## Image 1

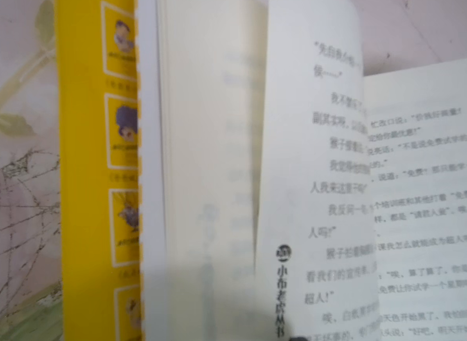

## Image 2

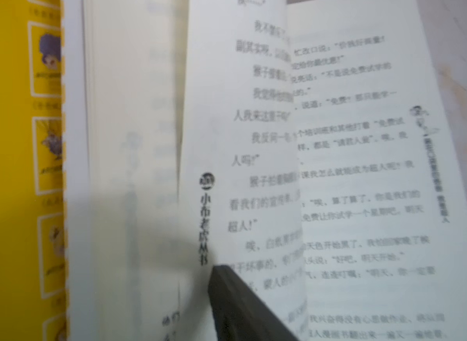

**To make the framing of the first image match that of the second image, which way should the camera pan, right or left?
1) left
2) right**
2)

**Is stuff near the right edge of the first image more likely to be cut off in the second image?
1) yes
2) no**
2)

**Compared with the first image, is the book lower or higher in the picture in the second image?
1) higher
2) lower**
1)

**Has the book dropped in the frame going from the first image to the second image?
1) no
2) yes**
1)

